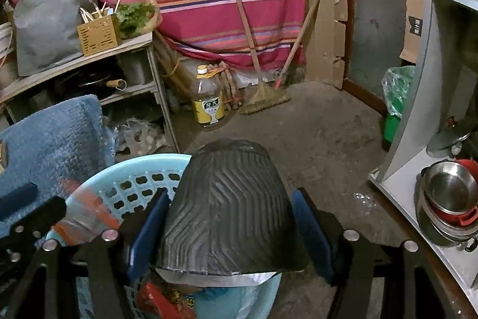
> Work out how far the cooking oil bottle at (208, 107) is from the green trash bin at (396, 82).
about 0.844 m
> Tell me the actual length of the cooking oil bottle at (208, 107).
about 0.309 m
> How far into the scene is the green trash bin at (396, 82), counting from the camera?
about 0.618 m
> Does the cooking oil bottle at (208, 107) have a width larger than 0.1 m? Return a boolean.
true
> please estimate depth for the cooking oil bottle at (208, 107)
about 1.091 m
